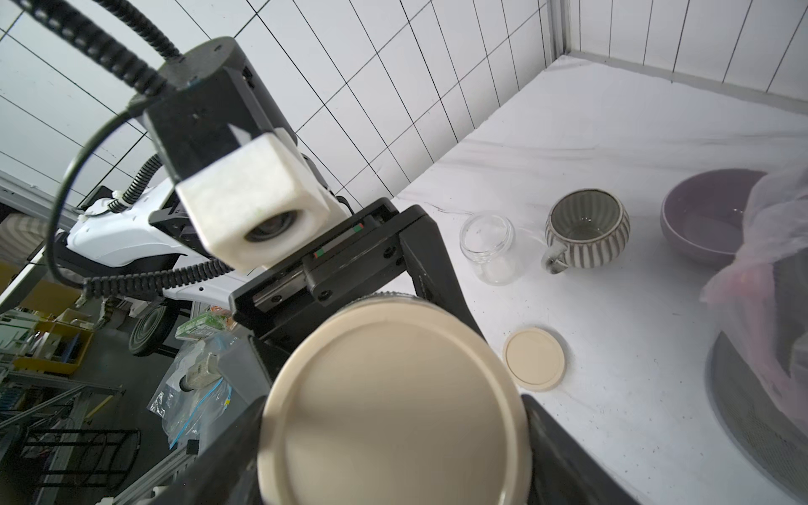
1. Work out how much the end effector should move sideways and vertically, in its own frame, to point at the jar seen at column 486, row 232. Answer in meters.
right: 0.146 and down: 0.087
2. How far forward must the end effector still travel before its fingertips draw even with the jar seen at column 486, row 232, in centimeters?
35.5
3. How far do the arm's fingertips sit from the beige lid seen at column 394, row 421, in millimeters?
10
